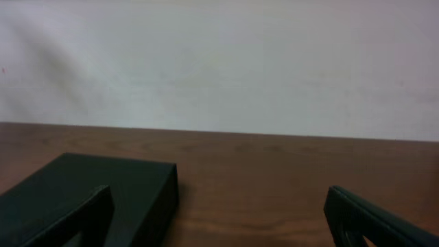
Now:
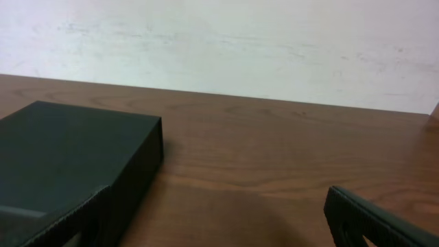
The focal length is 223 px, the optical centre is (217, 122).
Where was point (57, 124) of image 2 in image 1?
[82, 176]
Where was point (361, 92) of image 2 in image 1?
[368, 124]
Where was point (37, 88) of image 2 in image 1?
[61, 136]
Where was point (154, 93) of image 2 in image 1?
[168, 135]
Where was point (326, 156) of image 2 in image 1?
hidden
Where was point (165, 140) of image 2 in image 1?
[180, 184]
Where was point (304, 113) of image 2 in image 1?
[313, 148]
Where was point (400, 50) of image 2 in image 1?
[401, 82]
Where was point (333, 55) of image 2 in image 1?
[336, 90]
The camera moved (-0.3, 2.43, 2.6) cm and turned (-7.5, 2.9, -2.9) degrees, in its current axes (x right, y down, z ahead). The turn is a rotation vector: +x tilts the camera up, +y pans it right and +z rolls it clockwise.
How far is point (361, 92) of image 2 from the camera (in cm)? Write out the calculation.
Match in image 1: (368, 124)
Lens distortion: small
Without the rotation = (368, 124) rotated by (7.5, -2.9, 2.9) degrees = (353, 102)
Shift in y = 102 - 92 = 10 px
Pixels from centre = 102 - 122 = -20 px
Depth = (focal length · move down - pixels from centre · move ahead) / shift = (223 · 2.43 - (-20) · 2.6) / 10 = (541.89 - (-52)) / 10 = 593.89 / 10 = 59.4 cm
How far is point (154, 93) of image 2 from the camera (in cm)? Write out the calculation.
Match in image 1: (168, 135)
Lens distortion: small
Without the rotation = (168, 135) rotated by (7.5, -2.9, 2.9) degrees = (156, 103)
Shift in y = 103 - 93 = 10 px
Pixels from centre = 103 - 122 = -19 px
Depth = (focal length · move down - pixels from centre · move ahead) / shift = (223 · 2.43 - (-19) · 2.6) / 10 = (541.89 - (-49.4)) / 10 = 591.29 / 10 = 59.1 cm
